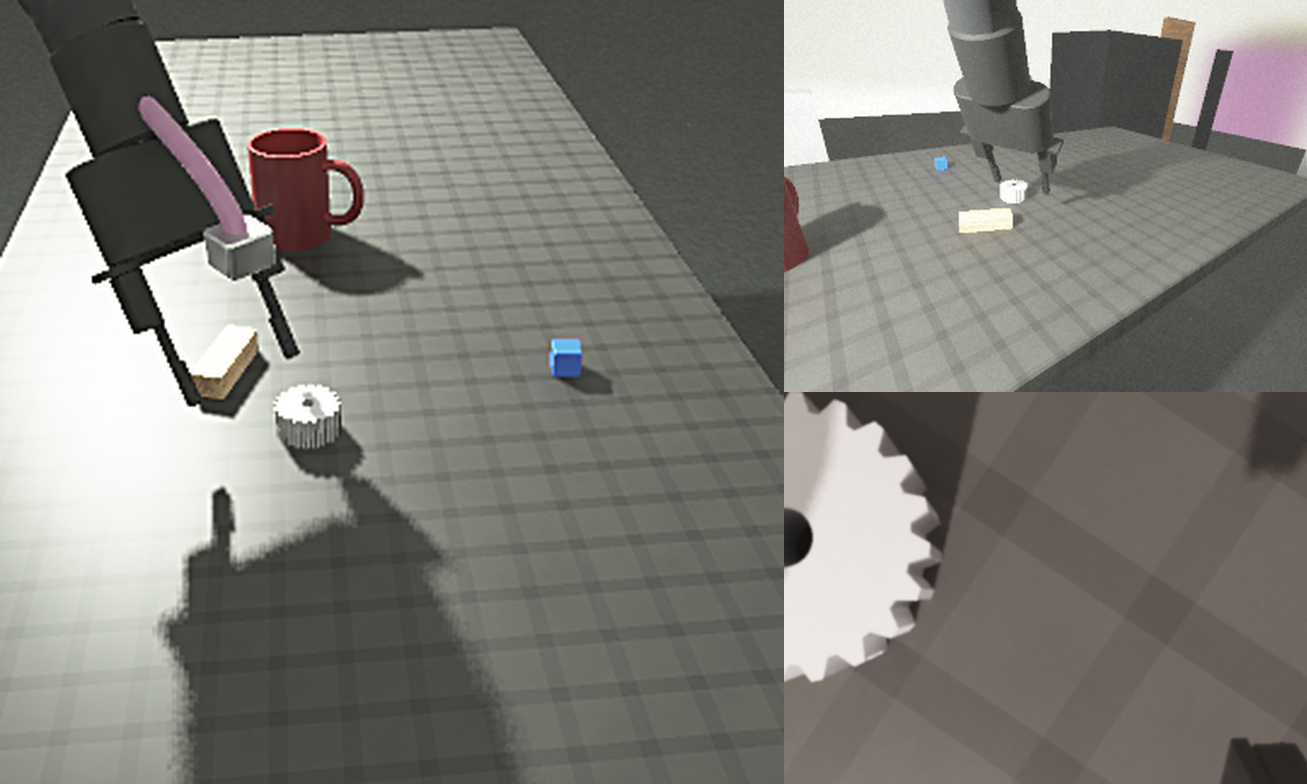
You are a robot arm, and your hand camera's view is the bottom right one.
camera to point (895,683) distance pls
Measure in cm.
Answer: 12.7 centimeters
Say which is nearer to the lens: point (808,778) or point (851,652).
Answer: point (851,652)
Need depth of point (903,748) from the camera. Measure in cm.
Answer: 12.7 centimeters
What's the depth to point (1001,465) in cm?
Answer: 12.9 centimeters
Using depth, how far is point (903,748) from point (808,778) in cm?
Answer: 1.8 centimeters
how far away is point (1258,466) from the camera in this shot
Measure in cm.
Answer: 13.2 centimeters
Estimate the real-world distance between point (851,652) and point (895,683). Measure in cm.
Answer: 2.4 centimeters
